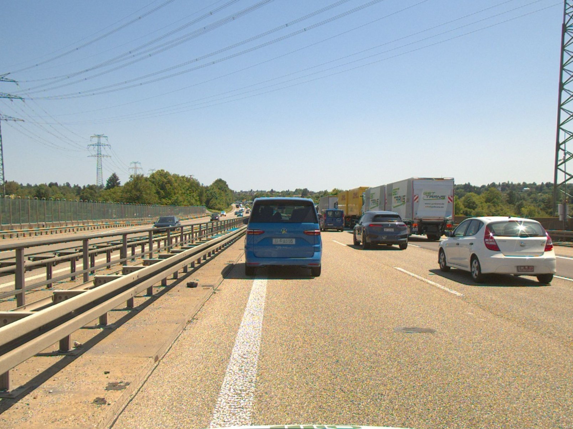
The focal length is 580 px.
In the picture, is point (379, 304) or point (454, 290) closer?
point (379, 304)

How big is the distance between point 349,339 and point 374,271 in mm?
8482

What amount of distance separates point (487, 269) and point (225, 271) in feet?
20.3

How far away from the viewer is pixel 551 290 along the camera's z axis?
11.9 m

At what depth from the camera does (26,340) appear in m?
4.16

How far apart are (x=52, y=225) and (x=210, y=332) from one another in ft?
195

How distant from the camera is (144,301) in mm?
9197

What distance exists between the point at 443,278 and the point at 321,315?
20.5 feet

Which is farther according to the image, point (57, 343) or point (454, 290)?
point (454, 290)

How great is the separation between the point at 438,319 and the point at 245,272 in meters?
7.42

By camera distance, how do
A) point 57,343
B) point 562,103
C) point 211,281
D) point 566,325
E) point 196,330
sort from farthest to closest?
1. point 562,103
2. point 211,281
3. point 566,325
4. point 196,330
5. point 57,343

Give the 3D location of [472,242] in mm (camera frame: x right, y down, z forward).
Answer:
(4395, 636, 13676)

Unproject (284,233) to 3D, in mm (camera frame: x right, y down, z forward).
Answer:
(-53, 415, 13441)

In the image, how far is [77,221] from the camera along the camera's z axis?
70.1m

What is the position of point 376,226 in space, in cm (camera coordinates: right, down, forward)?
(398, 50, 2566)

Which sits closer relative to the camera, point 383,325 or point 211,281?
point 383,325

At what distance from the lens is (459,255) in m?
14.7

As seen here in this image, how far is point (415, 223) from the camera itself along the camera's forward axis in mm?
34611

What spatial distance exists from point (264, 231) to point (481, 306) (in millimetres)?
5323

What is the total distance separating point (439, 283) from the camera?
13.0 meters

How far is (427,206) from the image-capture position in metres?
34.5

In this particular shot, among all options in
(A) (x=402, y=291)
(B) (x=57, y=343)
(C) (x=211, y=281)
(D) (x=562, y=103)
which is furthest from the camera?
(D) (x=562, y=103)

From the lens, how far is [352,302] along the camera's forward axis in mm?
9959
